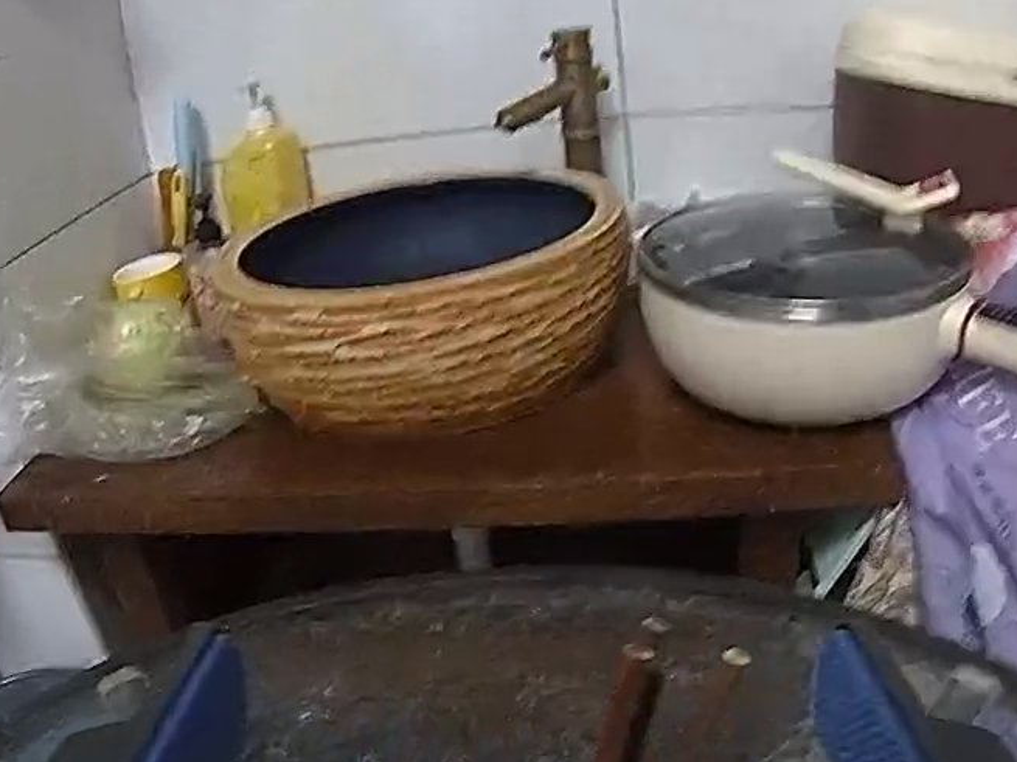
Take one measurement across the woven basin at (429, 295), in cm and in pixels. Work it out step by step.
Actual size ≈ 33.9 cm
Edges: (222, 314), (621, 295)
Size in the image = √((621 − 222)² + (314 − 295)²) = 399 px
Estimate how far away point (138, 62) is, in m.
1.08
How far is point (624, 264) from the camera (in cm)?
84.2
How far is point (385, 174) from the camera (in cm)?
112.1
